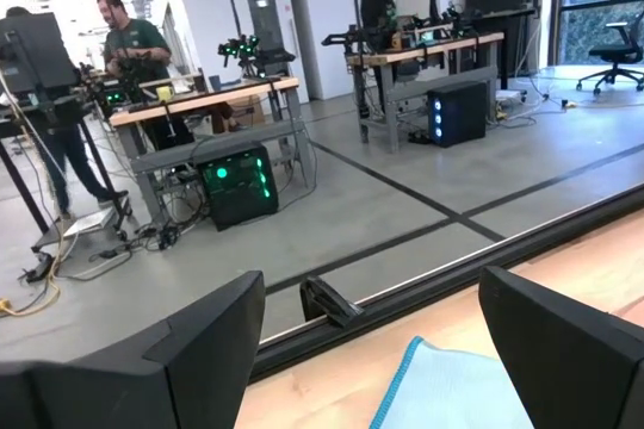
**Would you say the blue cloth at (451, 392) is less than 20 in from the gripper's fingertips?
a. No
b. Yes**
b

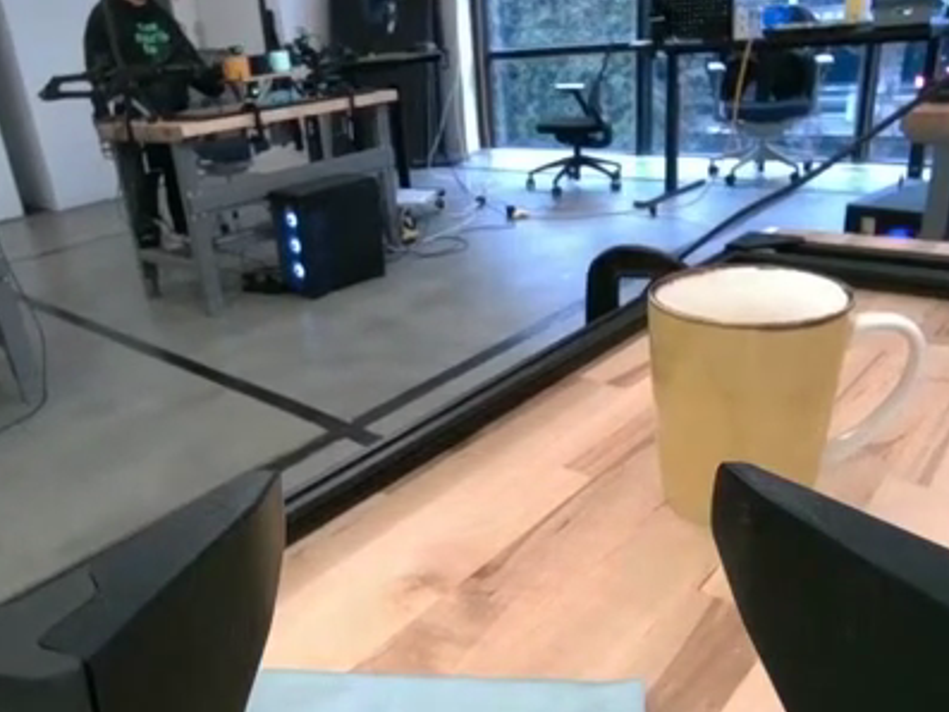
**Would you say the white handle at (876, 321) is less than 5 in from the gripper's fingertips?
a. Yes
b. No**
b

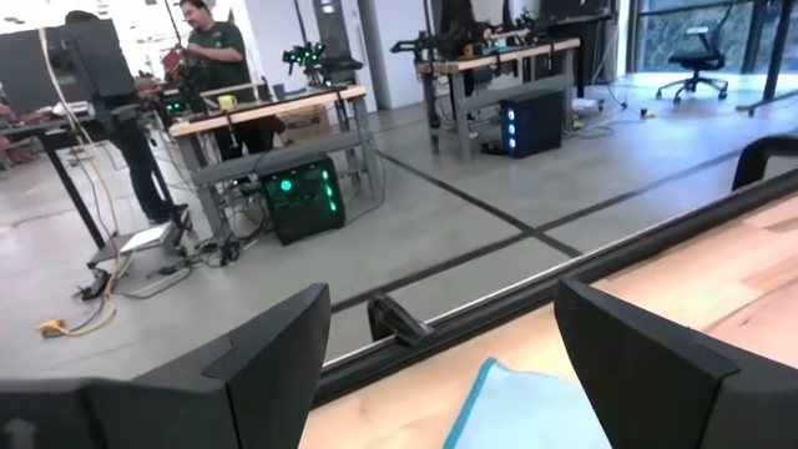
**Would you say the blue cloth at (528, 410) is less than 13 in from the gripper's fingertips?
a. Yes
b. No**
a

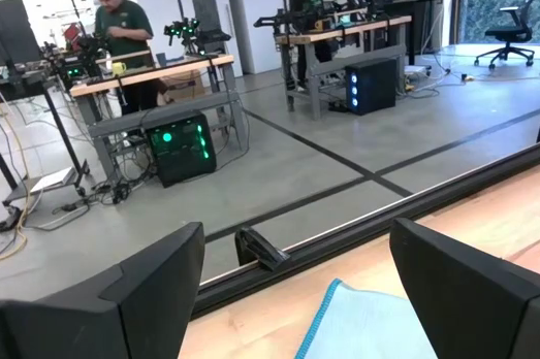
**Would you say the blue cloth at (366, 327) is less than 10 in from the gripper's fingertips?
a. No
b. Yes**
b

